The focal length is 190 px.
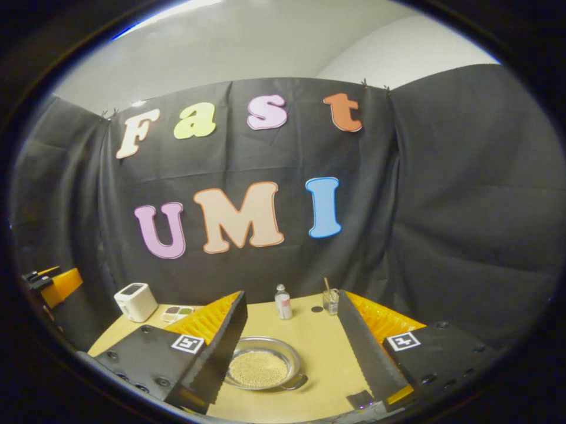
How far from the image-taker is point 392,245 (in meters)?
0.978

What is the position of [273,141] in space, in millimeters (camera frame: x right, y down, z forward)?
(-46, -376, 835)

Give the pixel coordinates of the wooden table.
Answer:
(315, 347)

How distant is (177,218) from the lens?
78.5cm

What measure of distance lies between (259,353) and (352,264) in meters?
0.708

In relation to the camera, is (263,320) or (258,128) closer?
(263,320)

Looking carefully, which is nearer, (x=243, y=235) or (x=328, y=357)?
(x=328, y=357)

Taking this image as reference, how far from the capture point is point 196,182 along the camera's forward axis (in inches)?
31.57

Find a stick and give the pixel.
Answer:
(326, 284)

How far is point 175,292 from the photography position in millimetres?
818

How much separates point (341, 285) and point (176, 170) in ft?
3.603

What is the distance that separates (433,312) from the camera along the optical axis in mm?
610

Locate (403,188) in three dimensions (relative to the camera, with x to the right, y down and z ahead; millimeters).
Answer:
(687, -160, 919)

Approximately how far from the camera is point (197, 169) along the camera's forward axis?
800 millimetres

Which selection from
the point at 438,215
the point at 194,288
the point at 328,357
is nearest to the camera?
the point at 328,357

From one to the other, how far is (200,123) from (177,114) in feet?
0.579

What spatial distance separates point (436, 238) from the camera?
0.675 m

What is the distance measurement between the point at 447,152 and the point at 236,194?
102.0 centimetres

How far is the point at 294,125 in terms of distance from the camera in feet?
2.751
